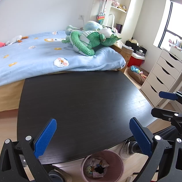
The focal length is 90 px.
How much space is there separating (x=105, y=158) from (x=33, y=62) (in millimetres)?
721

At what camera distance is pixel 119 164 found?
32.0 centimetres

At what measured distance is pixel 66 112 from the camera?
0.935 ft

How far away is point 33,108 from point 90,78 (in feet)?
1.00

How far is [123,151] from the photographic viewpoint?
49.9 cm

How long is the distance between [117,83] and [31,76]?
0.46 m

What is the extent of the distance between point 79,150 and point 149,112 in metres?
0.35

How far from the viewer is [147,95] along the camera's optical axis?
1045 mm

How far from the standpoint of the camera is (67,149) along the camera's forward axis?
0.20m

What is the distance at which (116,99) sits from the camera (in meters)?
0.37

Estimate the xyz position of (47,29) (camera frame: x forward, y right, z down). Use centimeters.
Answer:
(104.0, -70.1, -98.9)

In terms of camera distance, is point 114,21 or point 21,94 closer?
point 21,94

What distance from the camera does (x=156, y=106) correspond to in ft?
3.11

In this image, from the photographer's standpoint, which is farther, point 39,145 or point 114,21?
point 114,21

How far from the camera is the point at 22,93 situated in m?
0.30

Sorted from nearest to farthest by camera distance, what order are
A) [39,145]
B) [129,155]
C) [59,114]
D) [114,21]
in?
1. [39,145]
2. [59,114]
3. [129,155]
4. [114,21]

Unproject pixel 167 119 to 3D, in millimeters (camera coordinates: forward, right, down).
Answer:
(98, 124, 45)
